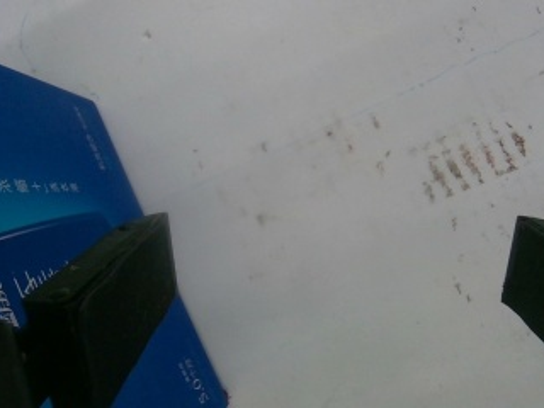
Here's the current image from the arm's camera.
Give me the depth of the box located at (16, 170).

18.7 centimetres, roughly.

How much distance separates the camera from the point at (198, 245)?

The depth is 27.6 centimetres.

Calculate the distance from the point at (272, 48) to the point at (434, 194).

It comes to 15.2 centimetres.

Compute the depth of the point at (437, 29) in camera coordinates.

It's 23.9 centimetres away.

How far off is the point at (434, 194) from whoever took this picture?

The point at (434, 194) sits about 24.5 centimetres away.

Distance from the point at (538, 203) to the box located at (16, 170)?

Approximately 30.6 centimetres.

